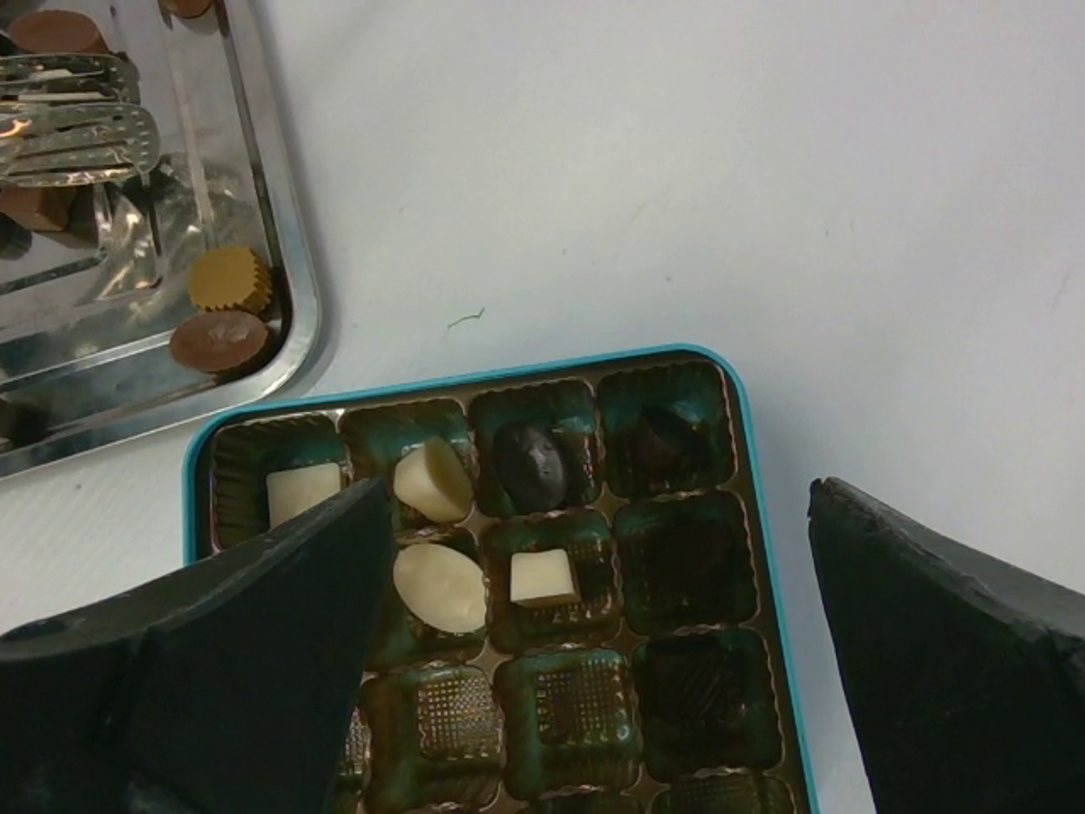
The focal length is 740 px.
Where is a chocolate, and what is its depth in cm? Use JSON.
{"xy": [531, 470], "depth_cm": 25.7}
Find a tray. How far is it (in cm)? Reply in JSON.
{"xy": [36, 329], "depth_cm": 30.8}
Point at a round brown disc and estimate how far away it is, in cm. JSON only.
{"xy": [46, 33], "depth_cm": 31.8}
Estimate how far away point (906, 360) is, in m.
0.292
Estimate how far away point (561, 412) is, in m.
0.256
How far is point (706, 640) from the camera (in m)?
0.241
